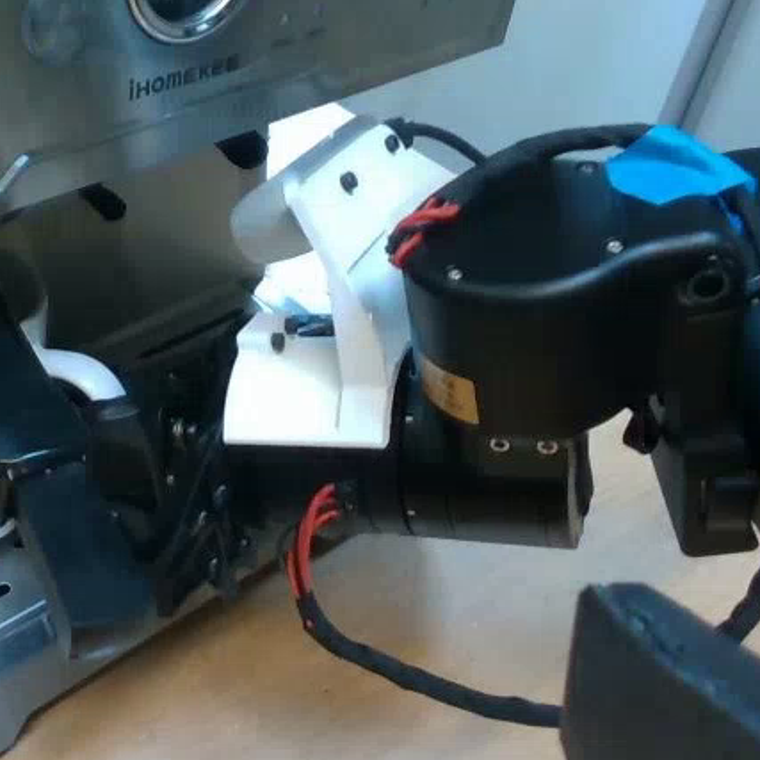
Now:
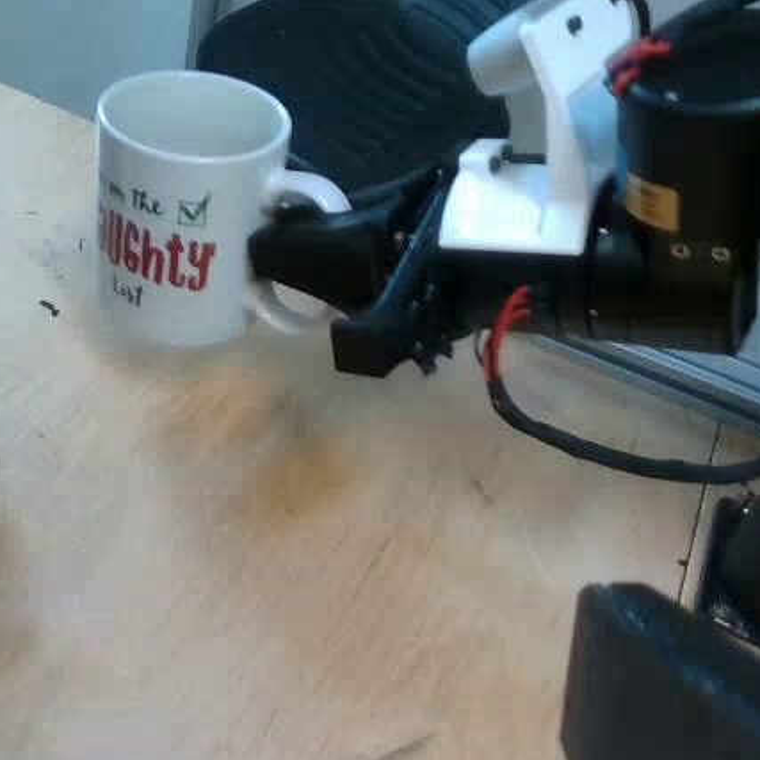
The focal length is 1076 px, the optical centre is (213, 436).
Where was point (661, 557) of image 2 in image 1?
out of view
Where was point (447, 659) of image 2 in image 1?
out of view
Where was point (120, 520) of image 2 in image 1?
[524, 573]
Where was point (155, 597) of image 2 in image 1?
[547, 647]
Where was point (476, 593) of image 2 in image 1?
out of view
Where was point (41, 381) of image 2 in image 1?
hidden
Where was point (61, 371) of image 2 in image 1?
hidden
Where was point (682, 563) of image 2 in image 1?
out of view
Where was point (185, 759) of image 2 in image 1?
out of view
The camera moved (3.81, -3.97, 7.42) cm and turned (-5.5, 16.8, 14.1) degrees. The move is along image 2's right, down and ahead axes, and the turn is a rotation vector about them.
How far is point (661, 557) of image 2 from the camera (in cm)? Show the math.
In image 1: out of view, so can't triangulate
Depth by eye ≈ 49.3 cm
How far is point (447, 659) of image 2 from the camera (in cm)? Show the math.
In image 1: out of view, so can't triangulate
Depth by eye ≈ 43.7 cm
